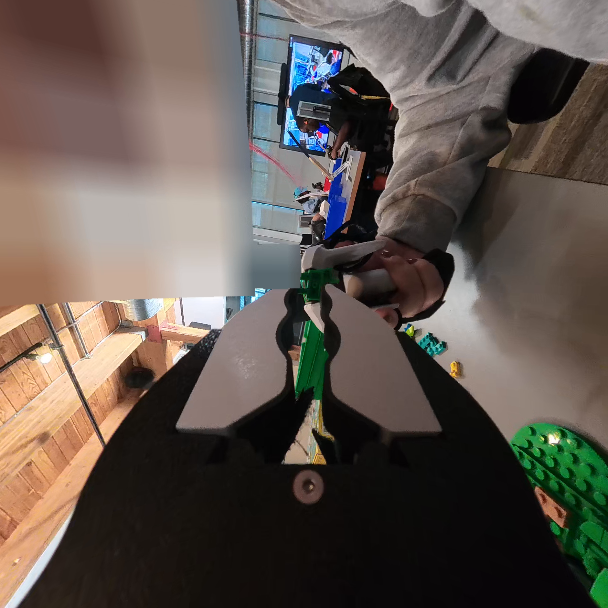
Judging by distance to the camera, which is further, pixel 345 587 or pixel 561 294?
pixel 561 294

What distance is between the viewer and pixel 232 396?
0.232ft

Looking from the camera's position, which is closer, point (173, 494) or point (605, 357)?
point (173, 494)

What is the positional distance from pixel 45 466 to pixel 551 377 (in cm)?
458.0

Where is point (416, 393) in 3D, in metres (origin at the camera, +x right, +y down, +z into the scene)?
(0.031, 0.025, 0.072)

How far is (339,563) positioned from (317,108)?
9.981 ft

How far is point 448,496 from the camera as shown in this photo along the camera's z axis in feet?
0.157

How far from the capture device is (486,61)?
23.8 centimetres

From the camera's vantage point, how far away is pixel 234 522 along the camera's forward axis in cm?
4.5

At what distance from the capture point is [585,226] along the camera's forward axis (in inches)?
5.80

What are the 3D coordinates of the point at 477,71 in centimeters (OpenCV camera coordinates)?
(16.2, -21.7, 24.3)

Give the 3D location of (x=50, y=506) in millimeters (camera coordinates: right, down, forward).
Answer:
(-2881, 2303, 2968)

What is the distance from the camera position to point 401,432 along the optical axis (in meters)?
0.062

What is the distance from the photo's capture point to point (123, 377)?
163.68 inches

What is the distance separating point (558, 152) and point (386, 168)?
227.2 centimetres

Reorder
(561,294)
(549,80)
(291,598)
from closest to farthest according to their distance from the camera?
(291,598)
(561,294)
(549,80)

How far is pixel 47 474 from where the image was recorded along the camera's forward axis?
3039 millimetres

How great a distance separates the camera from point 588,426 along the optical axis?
12.8 cm

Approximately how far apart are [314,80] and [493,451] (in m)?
5.984

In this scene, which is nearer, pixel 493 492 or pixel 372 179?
pixel 493 492

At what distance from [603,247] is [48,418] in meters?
3.861

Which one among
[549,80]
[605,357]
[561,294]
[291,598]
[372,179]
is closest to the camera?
[291,598]

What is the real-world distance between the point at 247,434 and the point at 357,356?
0.040 metres
